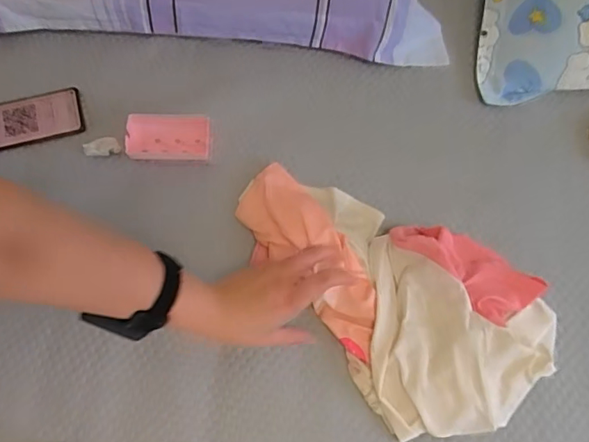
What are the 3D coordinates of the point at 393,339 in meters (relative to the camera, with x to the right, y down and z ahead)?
(0.102, 0.127, 0.568)

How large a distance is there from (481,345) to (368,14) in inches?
17.80

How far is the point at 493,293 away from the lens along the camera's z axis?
0.603 meters

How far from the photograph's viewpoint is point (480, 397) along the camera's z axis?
567 millimetres

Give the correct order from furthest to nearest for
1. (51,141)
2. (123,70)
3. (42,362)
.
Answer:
(123,70), (51,141), (42,362)

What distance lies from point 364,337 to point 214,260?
0.799ft

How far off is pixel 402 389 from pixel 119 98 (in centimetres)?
55.5

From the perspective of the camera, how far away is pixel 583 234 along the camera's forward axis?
0.684 m

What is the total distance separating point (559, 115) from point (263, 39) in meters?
0.413

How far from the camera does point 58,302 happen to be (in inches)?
14.67

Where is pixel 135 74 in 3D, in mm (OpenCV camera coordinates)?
(-240, -221, 719)

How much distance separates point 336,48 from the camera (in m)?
0.730

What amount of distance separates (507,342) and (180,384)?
1.184 ft

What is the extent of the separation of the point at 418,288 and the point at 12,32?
637mm

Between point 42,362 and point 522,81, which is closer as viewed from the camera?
point 42,362

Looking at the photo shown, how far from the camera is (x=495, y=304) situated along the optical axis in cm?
59.7

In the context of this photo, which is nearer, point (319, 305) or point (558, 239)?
point (319, 305)

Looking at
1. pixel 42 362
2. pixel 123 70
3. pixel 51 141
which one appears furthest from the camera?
pixel 123 70

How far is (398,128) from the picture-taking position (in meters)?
0.710

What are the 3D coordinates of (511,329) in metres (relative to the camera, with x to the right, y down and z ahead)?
(0.230, 0.118, 0.592)

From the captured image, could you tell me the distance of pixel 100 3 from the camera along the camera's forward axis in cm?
63.9

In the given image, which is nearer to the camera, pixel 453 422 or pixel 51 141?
pixel 453 422

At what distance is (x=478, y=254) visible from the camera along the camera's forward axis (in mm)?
635
